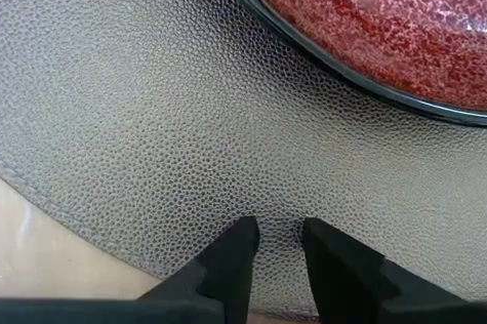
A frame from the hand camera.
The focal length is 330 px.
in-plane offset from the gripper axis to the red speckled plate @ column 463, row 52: right 0.059 meters and up 0.056 meters
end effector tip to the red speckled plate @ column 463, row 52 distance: 0.084 meters
